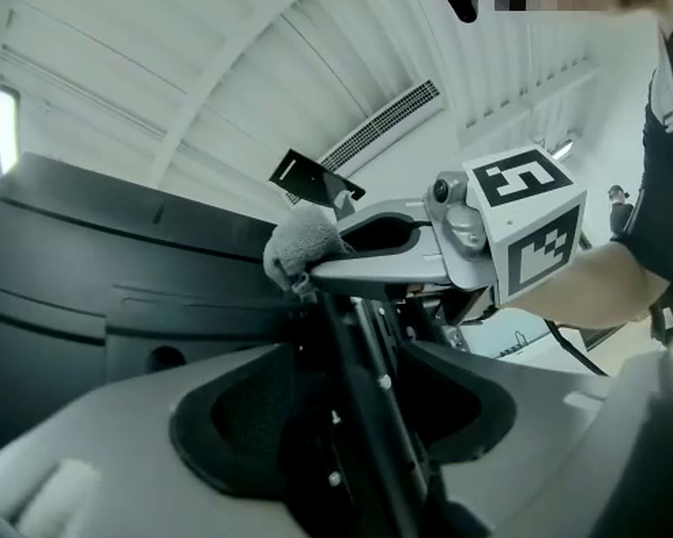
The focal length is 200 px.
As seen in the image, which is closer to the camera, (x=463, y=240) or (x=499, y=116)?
(x=463, y=240)

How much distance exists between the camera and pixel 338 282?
147 mm

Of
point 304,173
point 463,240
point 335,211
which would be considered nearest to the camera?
point 463,240

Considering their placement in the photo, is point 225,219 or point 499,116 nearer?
point 225,219

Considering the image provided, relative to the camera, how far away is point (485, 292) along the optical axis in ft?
0.368

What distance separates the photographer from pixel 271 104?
43.31 inches

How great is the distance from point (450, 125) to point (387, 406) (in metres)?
1.781

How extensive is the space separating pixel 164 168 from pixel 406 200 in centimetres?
178.1

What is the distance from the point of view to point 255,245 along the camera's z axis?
1.171ft

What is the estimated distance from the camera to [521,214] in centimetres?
8.1

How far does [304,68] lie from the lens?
933 millimetres

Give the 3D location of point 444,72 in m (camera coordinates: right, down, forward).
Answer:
(0.829, -1.491, 1.044)

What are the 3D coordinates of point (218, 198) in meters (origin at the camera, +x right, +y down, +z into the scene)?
(-1.099, -0.633, 1.698)

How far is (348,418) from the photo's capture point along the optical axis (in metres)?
0.191

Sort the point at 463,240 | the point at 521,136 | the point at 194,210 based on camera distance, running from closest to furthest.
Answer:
1. the point at 463,240
2. the point at 194,210
3. the point at 521,136

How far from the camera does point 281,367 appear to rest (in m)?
0.087

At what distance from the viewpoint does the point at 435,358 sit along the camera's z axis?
0.068m

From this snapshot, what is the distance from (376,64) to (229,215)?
1.477m

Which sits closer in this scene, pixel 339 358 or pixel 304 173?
pixel 339 358

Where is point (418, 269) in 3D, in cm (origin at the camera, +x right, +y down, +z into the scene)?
(5.3, 0.1, 12.6)

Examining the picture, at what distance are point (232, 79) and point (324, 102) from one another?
2.101ft

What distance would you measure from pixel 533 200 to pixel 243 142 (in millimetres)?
1717

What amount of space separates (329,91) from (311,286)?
1.541m
